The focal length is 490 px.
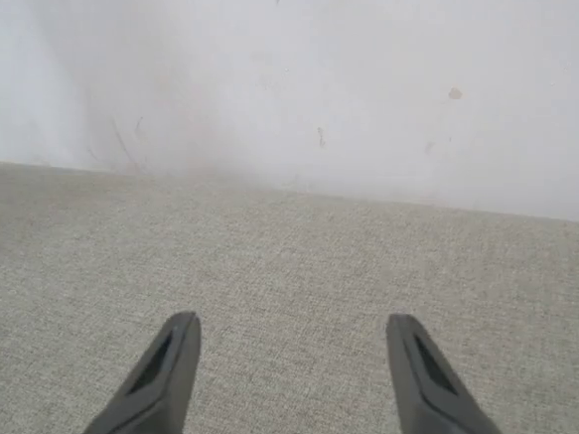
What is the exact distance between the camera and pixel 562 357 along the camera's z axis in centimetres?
20.9

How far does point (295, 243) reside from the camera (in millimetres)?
309

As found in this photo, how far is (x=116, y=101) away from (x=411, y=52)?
340mm

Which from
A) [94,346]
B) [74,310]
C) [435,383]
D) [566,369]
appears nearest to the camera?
[435,383]

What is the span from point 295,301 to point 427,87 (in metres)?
0.259

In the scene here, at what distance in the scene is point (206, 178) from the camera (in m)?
0.585

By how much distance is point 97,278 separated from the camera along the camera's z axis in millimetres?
286

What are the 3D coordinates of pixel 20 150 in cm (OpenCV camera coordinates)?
(-37.9, -9.2, 70.1)

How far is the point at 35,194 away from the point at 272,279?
25.5 centimetres

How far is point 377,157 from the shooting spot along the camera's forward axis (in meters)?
0.481

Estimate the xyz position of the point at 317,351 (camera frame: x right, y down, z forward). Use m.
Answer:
(0.012, 0.062, 0.221)

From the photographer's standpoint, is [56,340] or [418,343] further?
[56,340]

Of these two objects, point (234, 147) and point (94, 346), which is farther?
point (234, 147)

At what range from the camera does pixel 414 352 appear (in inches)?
3.72

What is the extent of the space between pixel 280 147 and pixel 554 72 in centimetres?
25.7

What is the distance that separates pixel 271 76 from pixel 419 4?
5.92 inches

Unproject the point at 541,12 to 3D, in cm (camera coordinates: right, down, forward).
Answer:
(18.2, -14.7, 36.5)

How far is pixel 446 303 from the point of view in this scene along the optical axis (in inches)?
9.68

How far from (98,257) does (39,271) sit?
0.116ft

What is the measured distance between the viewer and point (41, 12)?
1.820 ft

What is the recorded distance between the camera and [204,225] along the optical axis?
0.341 metres

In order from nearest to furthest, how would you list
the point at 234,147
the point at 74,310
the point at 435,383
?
the point at 435,383 → the point at 74,310 → the point at 234,147
